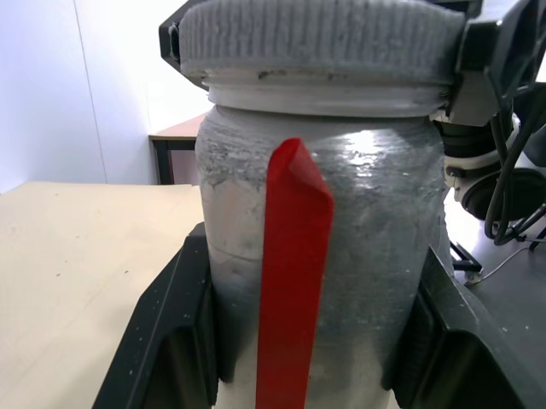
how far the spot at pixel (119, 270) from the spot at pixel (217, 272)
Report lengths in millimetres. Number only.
380

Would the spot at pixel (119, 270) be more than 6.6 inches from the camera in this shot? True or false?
True.

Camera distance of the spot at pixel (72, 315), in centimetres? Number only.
32.2

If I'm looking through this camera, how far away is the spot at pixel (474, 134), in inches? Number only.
9.4

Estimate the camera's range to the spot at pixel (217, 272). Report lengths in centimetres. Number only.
6.3

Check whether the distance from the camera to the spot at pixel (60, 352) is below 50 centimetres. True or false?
True.

